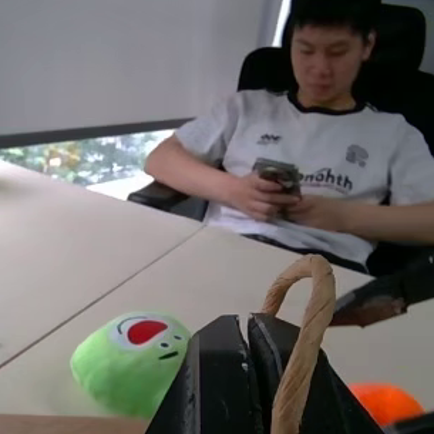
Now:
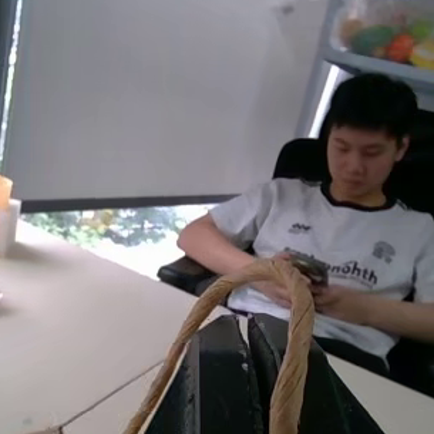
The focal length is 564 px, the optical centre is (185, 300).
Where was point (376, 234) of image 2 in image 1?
[347, 138]
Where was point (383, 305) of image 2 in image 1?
[359, 210]
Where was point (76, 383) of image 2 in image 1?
[44, 302]
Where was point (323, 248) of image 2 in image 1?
[294, 157]
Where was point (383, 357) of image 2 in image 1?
[362, 263]
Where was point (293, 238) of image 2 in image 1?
[263, 149]
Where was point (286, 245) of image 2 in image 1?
[256, 157]
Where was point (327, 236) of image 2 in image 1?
[298, 145]
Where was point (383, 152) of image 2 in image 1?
[349, 51]
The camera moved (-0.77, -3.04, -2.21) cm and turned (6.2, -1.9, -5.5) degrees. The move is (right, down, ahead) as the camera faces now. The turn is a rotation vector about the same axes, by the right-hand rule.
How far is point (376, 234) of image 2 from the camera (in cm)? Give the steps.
Match in image 1: (347, 138)
Lens distortion: small
Corrected for the turn = (347, 138) rotated by (-6.2, 1.9, 5.5) degrees = (375, 218)
Shift in y = 218 - 234 = -16 px
Pixels from centre = 218 - 300 = -82 px
Depth = (focal length × move down - pixels from centre × move ahead) / shift = (564 × (-3.04) - (-82) × (-2.21)) / (-16) = (-1714.56 - 181.22) / (-16) = -1895.78 / (-16) = 118.5 cm
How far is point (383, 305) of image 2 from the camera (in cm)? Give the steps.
Match in image 1: (359, 210)
Lens distortion: small
Corrected for the turn = (359, 210) rotated by (-6.2, 1.9, 5.5) degrees = (383, 289)
Shift in y = 289 - 305 = -16 px
Pixels from centre = 289 - 300 = -11 px
Depth = (focal length × move down - pixels from centre × move ahead) / shift = (564 × (-3.04) - (-11) × (-2.21)) / (-16) = (-1714.56 - 24.31) / (-16) = -1738.87 / (-16) = 108.7 cm
